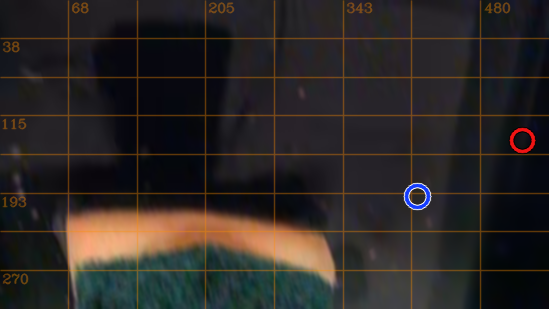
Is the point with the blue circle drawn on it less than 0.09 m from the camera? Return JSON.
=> {"estimate": false}
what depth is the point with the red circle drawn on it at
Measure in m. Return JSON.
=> {"estimate_m": 0.124}
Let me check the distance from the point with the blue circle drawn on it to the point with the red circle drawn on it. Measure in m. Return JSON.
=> {"estimate_m": 0.028}
